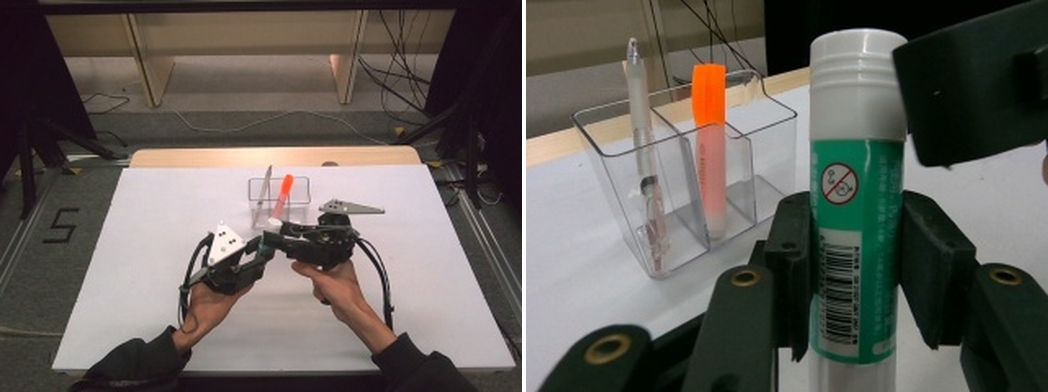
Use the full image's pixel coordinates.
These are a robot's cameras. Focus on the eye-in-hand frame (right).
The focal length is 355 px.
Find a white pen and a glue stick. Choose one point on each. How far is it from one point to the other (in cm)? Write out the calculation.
White pen: at (645, 147), depth ≈ 18.6 cm
Glue stick: at (856, 205), depth ≈ 8.0 cm
Gap across the image ≈ 10.5 cm
Depth gap = 18.6 − 8.0 = 10.6 cm
Straight-line distance = √(gap across the image² + depth gap²) = √(10.5² + 10.6²) = 14.9 cm
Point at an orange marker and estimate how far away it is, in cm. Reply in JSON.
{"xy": [711, 147], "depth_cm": 21.4}
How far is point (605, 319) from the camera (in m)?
0.216
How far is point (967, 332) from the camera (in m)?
0.066
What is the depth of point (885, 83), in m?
0.077
